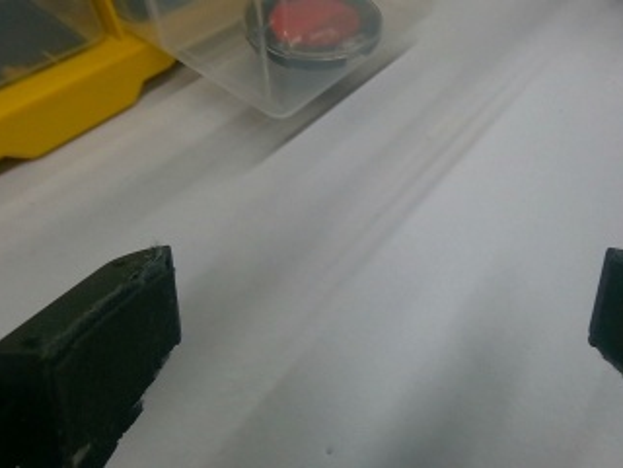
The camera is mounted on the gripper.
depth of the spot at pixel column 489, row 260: 0.153 m
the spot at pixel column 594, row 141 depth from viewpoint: 0.190 m
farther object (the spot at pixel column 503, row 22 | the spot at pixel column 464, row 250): The spot at pixel column 503, row 22
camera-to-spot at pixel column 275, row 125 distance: 0.200 m
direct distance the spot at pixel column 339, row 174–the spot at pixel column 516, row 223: 0.075 m
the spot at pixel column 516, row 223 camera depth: 0.163 m
